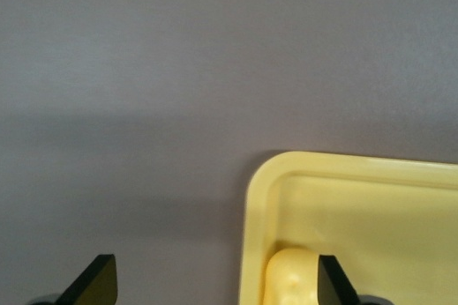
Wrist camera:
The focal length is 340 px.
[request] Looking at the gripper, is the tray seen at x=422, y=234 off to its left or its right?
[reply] right
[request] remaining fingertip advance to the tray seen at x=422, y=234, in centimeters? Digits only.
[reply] 10.9
